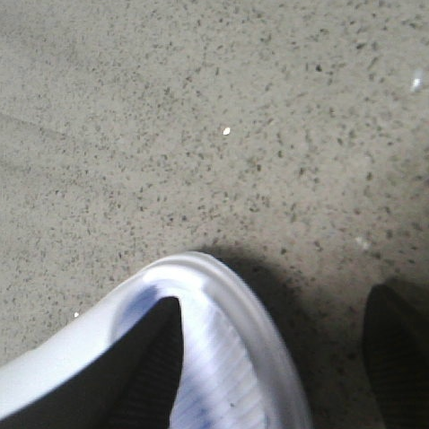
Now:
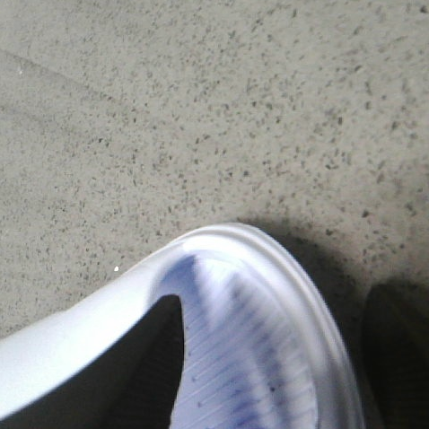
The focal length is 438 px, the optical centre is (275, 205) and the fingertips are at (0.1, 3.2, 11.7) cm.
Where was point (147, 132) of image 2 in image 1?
[98, 183]
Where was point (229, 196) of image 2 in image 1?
[171, 240]
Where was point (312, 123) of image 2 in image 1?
[237, 170]
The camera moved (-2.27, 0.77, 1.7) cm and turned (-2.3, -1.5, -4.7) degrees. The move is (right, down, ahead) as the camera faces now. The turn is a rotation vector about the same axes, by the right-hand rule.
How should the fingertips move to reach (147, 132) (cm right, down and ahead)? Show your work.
Same point in image 1: (98, 183)
Lens distortion: small
With the camera's turn undone = (98, 183) rotated by (2.3, 1.5, 4.7) degrees = (114, 152)
Parallax in x = 114 - 147 = -33 px
Pixels from centre = 114 - 275 = -161 px
Depth = (focal length * move right - pixels from centre * move ahead) / parallax = (438 * (-2.27) - (-161) * 1.7) / (-33) = (-994.26 - (-273.7)) / (-33) = -720.56 / (-33) = 21.8 cm
Right of the camera = (x - centre x) * depth / focal length = (147 - 275) * 21.8 / 438 = -6.4 cm
Down from the camera = (y - centre y) * depth / focal length = (132 - 205) * 21.8 / 438 = -3.6 cm
From the fingertips = (right, down, depth) - fingertips = (-6.4, -3.6, 21.8) - (0.1, 3.2, 11.7) = (-6.5, -6.8, 10.1) cm
Would closing now pinch that exact spot? no
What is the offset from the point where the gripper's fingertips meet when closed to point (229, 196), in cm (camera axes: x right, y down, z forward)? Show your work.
Same point in image 1: (171, 240)
Lens distortion: small
With the camera's turn undone = (171, 240) rotated by (2.3, 1.5, 4.7) degrees = (181, 214)
Parallax in x = 181 - 229 = -48 px
Pixels from centre = 181 - 275 = -94 px
Depth = (focal length * move right - pixels from centre * move ahead) / parallax = (438 * (-2.27) - (-94) * 1.7) / (-48) = (-994.26 - (-159.8)) / (-48) = -834.46 / (-48) = 17.4 cm
Right of the camera = (x - centre x) * depth / focal length = (229 - 275) * 17.4 / 438 = -1.8 cm
Down from the camera = (y - centre y) * depth / focal length = (196 - 205) * 17.4 / 438 = -0.4 cm
From the fingertips = (right, down, depth) - fingertips = (-1.8, -0.4, 17.4) - (0.1, 3.2, 11.7) = (-1.9, -3.6, 5.7) cm
Would closing now pinch that exact spot? no
